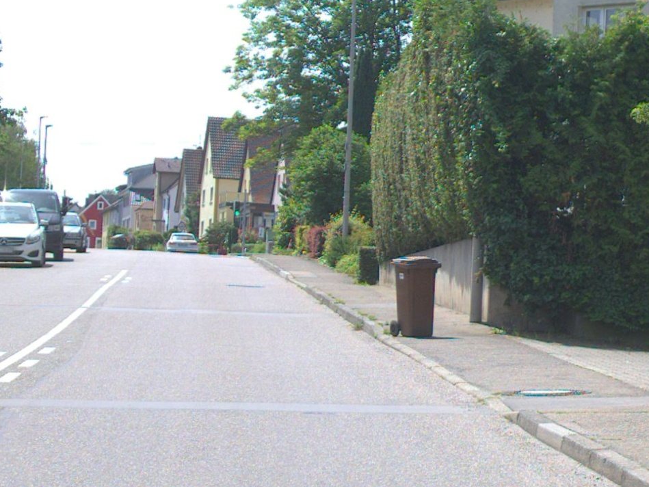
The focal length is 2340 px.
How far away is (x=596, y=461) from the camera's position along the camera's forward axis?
14561 millimetres

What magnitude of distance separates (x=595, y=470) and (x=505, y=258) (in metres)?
15.7

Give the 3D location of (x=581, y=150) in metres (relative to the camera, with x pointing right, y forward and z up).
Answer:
(3.26, 29.65, 1.18)

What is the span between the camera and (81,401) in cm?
1857

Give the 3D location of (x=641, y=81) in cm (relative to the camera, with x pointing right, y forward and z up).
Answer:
(400, 2945, 203)

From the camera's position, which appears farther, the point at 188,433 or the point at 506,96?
the point at 506,96

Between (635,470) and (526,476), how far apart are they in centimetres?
95

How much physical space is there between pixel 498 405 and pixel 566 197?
10.7 meters

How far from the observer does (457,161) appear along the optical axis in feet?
106

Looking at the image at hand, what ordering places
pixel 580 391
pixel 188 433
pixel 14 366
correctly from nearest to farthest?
pixel 188 433 < pixel 580 391 < pixel 14 366

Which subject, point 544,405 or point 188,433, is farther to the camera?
point 544,405

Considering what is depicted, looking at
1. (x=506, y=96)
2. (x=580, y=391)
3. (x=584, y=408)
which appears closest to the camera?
(x=584, y=408)

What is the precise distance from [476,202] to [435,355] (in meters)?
6.56

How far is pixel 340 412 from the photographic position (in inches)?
723

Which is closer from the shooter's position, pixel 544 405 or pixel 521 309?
pixel 544 405

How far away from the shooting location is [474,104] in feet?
99.3

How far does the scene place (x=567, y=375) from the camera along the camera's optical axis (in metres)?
22.1

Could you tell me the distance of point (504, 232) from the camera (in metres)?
29.9

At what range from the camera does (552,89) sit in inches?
1173

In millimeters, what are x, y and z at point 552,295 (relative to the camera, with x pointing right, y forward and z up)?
(2866, 29444, -659)

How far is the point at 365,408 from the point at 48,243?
1525 inches

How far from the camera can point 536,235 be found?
96.8 feet

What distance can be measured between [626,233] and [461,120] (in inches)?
112
